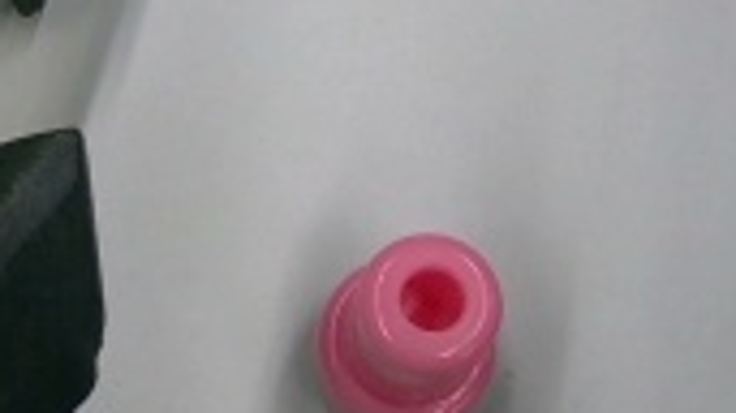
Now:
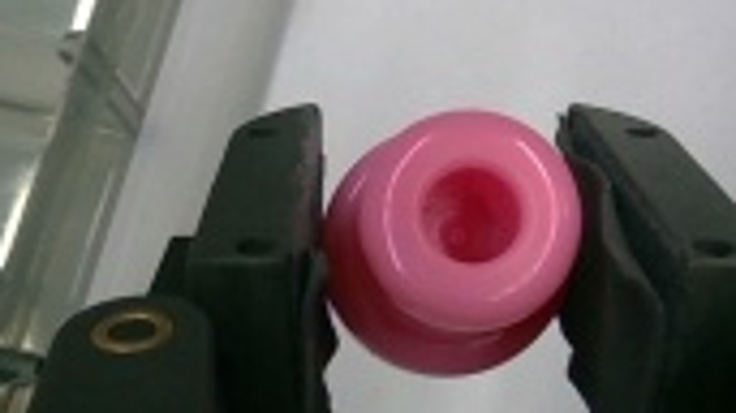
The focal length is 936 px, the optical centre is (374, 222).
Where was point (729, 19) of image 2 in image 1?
[599, 115]
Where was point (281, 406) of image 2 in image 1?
on the gripper
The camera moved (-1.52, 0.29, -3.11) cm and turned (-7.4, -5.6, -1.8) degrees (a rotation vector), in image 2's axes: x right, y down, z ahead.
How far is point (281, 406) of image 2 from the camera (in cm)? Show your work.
Match in image 1: it moves with the camera, so can't triangulate
Depth by eye: about 7.9 cm
